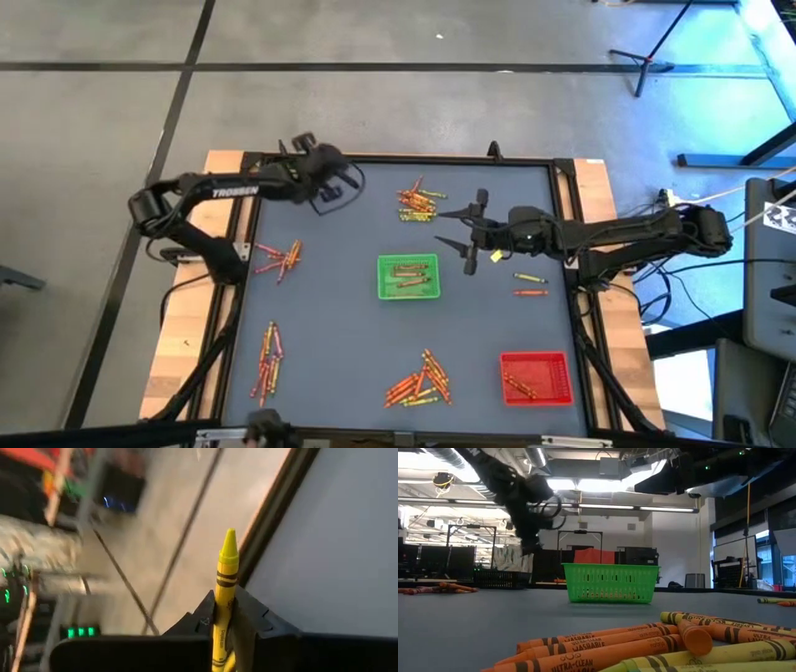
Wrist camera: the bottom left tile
depth to the yellow crayon at x=225, y=569 (feet) = 0.3
foreground pick, the point at x=276, y=555 vs the point at x=24, y=611 = point at x=276, y=555
the point at x=268, y=509 depth (feet) = 0.7
